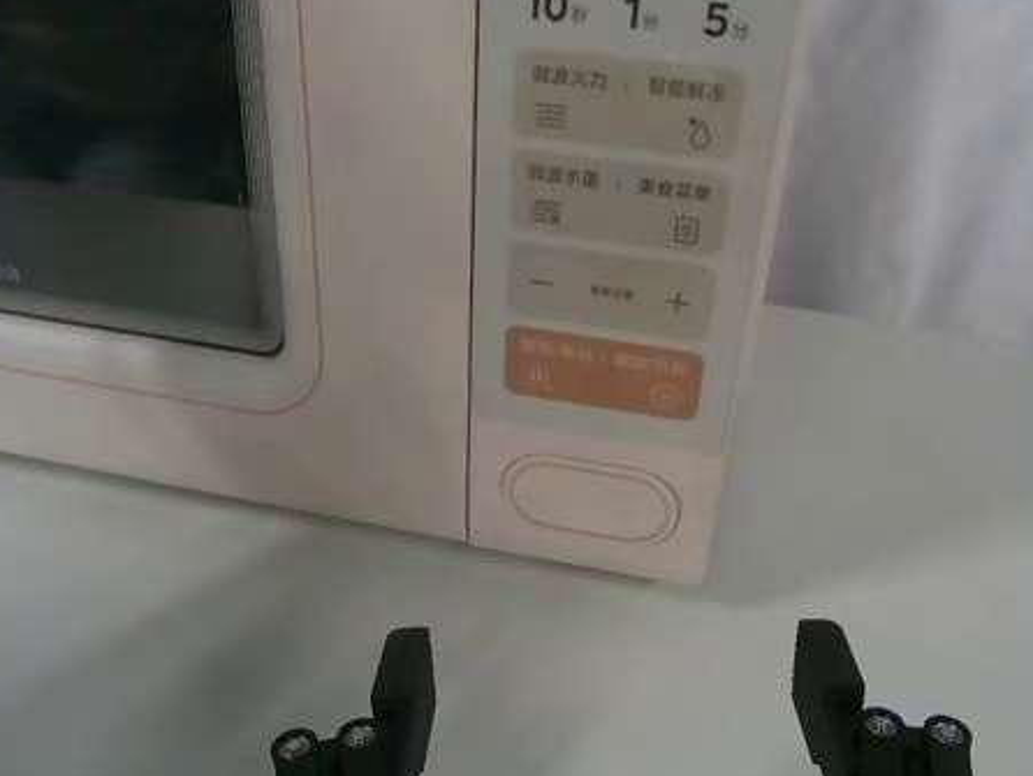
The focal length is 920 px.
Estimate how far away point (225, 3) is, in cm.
24.7
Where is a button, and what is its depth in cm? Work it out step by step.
Pixel: (594, 499)
Edge pixels: (502, 483), (676, 512)
Apparent size = √((676 − 502)² + (512 − 483)²) = 176 px
Actual size ≈ 5.6 cm
Distance from the camera = focal length × actual size / apparent size = 920 × 5.6 / 176 = 29.3 cm
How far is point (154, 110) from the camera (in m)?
0.27
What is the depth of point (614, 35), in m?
0.23
